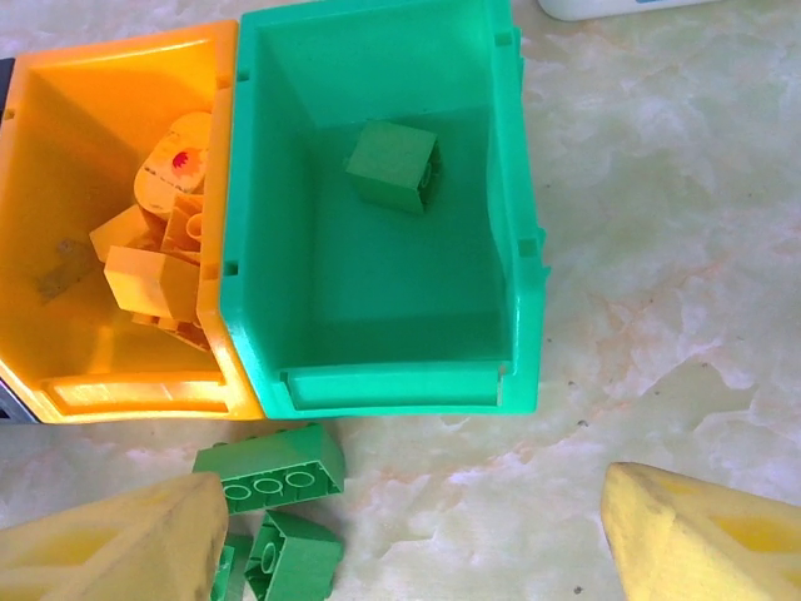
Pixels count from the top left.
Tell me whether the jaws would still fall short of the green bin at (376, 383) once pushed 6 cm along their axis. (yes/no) yes
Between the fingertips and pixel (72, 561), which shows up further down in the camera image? pixel (72, 561)
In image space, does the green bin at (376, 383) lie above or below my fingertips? above
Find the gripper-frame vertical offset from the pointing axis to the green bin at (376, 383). down 4.7 cm
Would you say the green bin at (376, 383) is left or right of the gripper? left
